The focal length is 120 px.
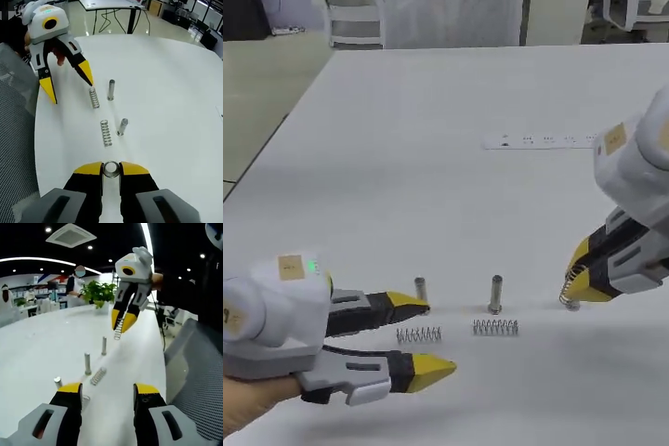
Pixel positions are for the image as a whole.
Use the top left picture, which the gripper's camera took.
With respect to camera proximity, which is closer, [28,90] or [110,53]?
[28,90]

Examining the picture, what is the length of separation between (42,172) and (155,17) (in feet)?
15.755

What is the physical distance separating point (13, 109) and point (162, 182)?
363mm

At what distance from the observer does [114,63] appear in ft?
1.142

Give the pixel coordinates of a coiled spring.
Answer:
(111, 169)

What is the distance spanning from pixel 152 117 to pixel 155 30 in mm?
3009

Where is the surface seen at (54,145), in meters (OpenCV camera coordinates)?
(-0.118, 0.071, 0.215)

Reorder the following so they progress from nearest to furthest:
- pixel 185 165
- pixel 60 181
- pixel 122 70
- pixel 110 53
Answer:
pixel 60 181 → pixel 185 165 → pixel 122 70 → pixel 110 53

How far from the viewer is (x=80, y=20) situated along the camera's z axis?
2273 mm

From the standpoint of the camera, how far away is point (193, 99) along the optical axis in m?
0.313

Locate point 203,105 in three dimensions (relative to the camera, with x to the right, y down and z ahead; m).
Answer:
(0.311, -0.020, 0.305)

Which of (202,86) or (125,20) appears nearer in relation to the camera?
(202,86)

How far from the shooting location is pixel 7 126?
173 mm

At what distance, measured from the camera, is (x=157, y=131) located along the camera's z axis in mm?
249

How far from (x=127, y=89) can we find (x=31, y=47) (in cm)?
24.7

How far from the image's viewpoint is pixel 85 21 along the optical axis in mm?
2243

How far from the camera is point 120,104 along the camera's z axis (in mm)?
276

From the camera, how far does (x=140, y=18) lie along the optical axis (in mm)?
2649
